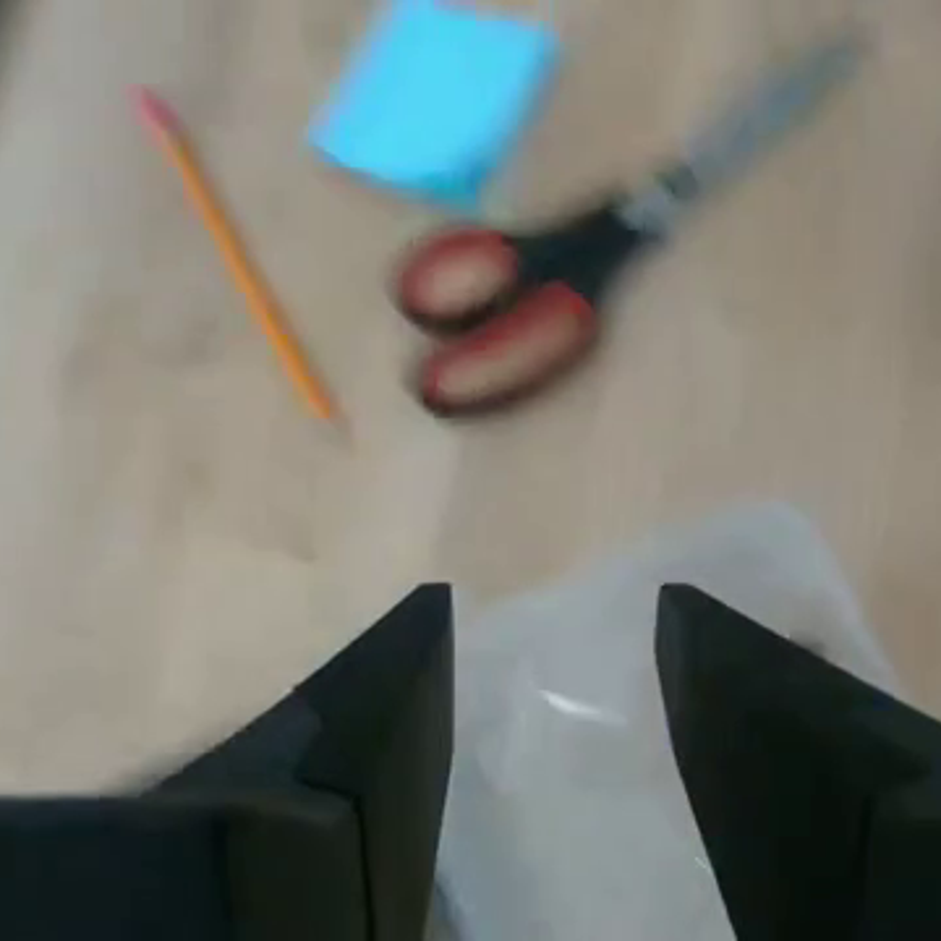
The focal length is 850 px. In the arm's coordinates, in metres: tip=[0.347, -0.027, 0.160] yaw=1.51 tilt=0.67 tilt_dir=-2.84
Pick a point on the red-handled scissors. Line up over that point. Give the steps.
Red-handled scissors: at (495, 288)
Going straight down, the gripper lands at: (660, 676)
Offset right in the image ≈ -0.049 m
Offset up in the image ≈ 0.136 m
Image right, in the arm's axes = (cos(yaw), sin(yaw)) = (cos(1.51), sin(1.51)) = (0.061, 0.998)
Image up, in the arm's axes = (-sin(yaw), cos(yaw)) = (-0.998, 0.061)
Move = offset right × image right + offset up × image up = -0.049 × (0.061, 0.998) + 0.136 × (-0.998, 0.061) = (-0.139, -0.041) m
Target = tip + move = (0.347, -0.027) + (-0.139, -0.041) = (0.208, -0.068) m
Distance to move = √((-0.139)² + (-0.041)²) = 0.145 m
Already lined up (within 0.02 m)? 0.145 ≥ 0.02, so no
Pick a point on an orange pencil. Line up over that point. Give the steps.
Orange pencil: at (152, 108)
Going straight down, the gripper lands at: (660, 676)
Offset right in the image ≈ -0.207 m
Offset up in the image ≈ 0.249 m
Image right, in the arm's axes = (cos(yaw), sin(yaw)) = (cos(1.51), sin(1.51)) = (0.061, 0.998)
Image up, in the arm's axes = (-sin(yaw), cos(yaw)) = (-0.998, 0.061)
Move = offset right × image right + offset up × image up = -0.207 × (0.061, 0.998) + 0.249 × (-0.998, 0.061) = (-0.261, -0.191) m
Target = tip + move = (0.347, -0.027) + (-0.261, -0.191) = (0.086, -0.218) m
Distance to move = √((-0.261)² + (-0.191)²) = 0.323 m
Already lined up (within 0.02 m)? 0.323 ≥ 0.02, so no
